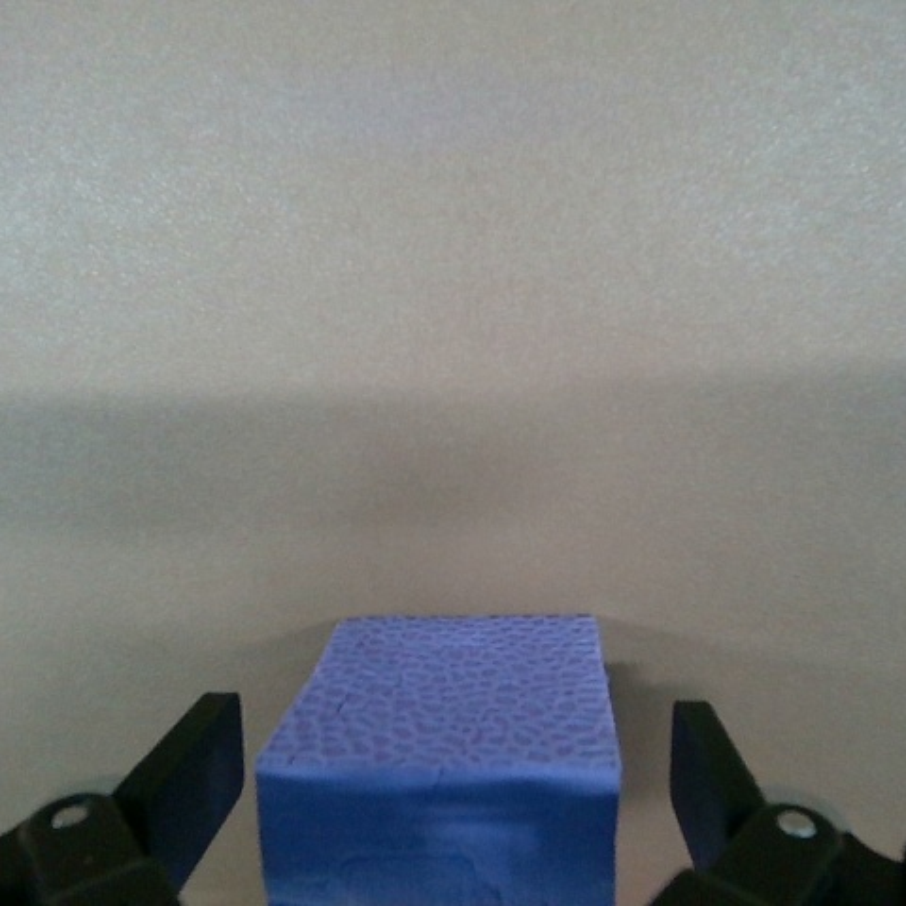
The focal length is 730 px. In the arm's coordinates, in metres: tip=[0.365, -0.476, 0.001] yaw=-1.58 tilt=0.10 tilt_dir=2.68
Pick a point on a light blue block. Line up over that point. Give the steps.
Light blue block: at (436, 769)
Spot straight below the gripper: (461, 719)
Error right in the picture: about 0.003 m
Error up in the picture: about 0.024 m (measured in the arm's xy plane; from this camera angle, the point appears below the landing spot)
Picture right, in the arm's axes = (cos(yaw), sin(yaw)) = (cos(-1.58), sin(-1.58)) = (-0.009, -1.000)
Picture up, in the arm's axes = (-sin(yaw), cos(yaw)) = (1.000, -0.009)
Move = error right * picture right + error up * picture up = 0.003 * (-0.009, -1.000) + 0.024 * (1.000, -0.009) = (0.024, -0.003) m
Goal = tip + move = (0.365, -0.476) + (0.024, -0.003) = (0.389, -0.479) m
Distance to move = sqrt(0.024^2 + (-0.003)^2) = 0.024 m
Lined up already (within 0.02 m)? 0.024 >= 0.02, so no
